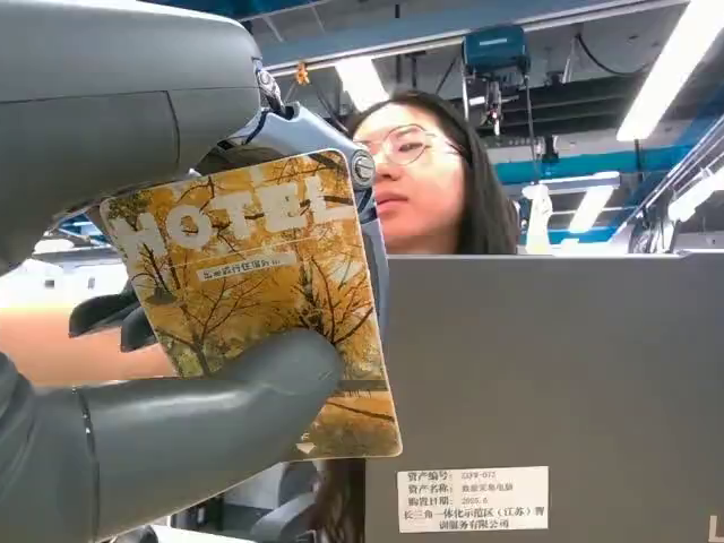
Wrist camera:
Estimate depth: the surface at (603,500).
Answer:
approx. 19.3 cm
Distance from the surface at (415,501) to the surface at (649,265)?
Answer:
approx. 12.9 cm
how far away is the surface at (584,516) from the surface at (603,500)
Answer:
approx. 1.0 cm
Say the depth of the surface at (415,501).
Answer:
approx. 19.9 cm
